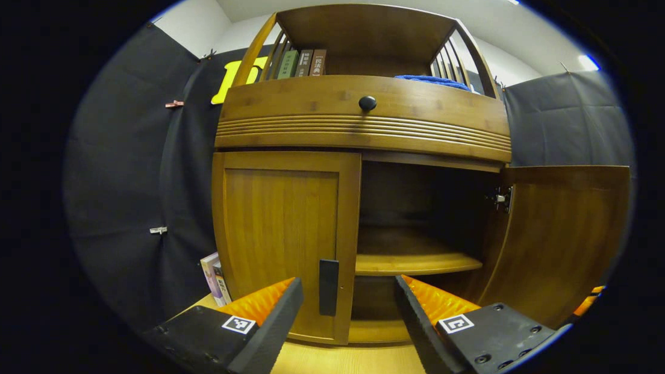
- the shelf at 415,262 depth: 0.321 metres
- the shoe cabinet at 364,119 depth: 0.276 metres
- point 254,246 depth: 0.323 metres
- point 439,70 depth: 0.498 metres
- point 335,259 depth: 0.305 metres
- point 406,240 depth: 0.459 metres
